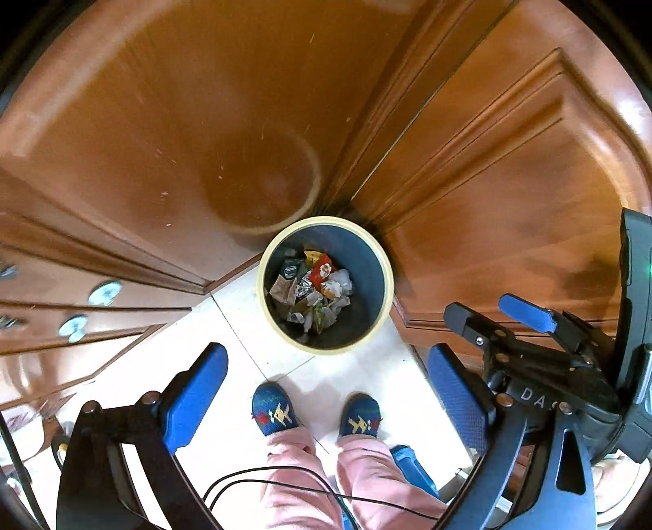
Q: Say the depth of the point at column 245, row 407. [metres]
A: 0.579 metres
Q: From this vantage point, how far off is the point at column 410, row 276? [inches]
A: 18.1 inches
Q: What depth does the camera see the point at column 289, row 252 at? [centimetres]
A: 52.1 centimetres
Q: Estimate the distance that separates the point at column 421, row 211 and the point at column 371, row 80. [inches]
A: 9.0 inches
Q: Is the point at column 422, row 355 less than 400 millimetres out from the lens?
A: No
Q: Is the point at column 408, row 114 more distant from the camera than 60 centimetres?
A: No
